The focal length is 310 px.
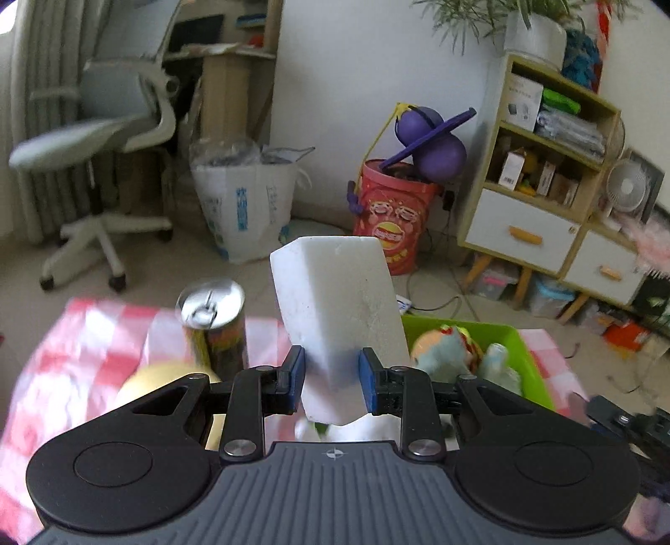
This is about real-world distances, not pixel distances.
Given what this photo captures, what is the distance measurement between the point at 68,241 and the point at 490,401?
4.456 feet

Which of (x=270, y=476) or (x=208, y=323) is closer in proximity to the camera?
(x=270, y=476)

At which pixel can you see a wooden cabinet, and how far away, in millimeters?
[540,184], 843 millimeters

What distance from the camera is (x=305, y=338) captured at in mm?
147

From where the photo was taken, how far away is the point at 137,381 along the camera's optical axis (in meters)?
0.18

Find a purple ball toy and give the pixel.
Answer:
(435,142)

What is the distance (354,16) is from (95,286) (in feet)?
4.24

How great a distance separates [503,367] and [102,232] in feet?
3.83

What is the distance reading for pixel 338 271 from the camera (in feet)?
0.53

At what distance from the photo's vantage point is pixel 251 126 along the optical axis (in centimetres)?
119.7

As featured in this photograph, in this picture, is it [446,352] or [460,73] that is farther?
[460,73]

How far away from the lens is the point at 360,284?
0.17m

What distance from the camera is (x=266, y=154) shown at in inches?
40.98

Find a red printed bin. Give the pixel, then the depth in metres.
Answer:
(393, 218), 0.963 metres

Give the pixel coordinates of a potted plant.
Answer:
[532, 25]

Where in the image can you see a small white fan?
(626,188)

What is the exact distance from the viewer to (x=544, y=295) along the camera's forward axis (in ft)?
3.07

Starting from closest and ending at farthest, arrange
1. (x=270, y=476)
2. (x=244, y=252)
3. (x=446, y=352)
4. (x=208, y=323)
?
(x=270, y=476) < (x=208, y=323) < (x=446, y=352) < (x=244, y=252)

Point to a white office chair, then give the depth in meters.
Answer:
[100,138], 0.602 meters

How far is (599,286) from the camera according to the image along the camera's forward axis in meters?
0.81

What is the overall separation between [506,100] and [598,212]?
599 millimetres

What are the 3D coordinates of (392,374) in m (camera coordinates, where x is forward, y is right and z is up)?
(0.105, 0.020, -0.031)

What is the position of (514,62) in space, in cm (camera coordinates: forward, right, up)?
(57.6, 48.3, 59.0)
